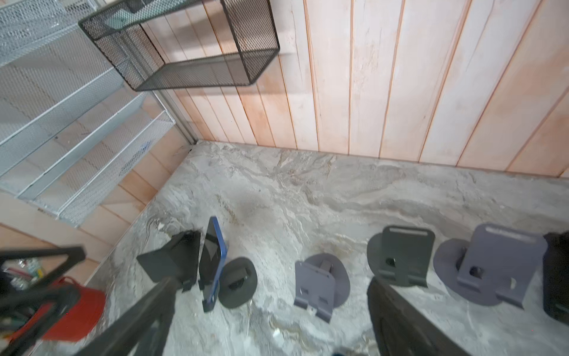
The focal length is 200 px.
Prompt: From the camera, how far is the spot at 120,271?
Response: 0.486 m

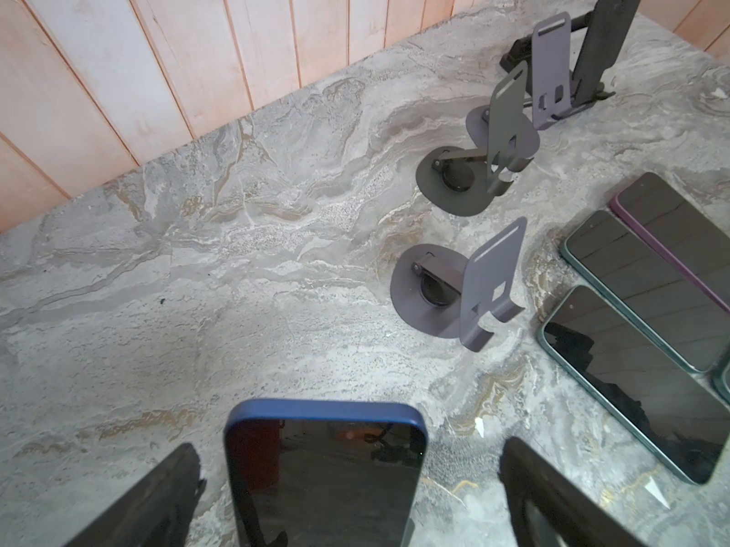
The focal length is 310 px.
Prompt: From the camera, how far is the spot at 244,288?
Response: 0.253 m

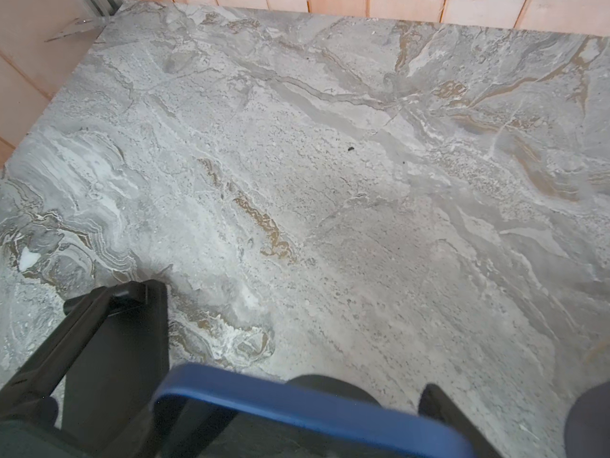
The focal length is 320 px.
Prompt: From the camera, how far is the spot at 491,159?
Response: 0.227 m

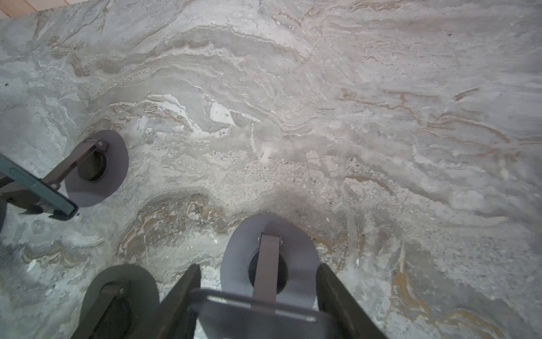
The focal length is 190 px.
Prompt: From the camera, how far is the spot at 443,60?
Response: 0.188 m

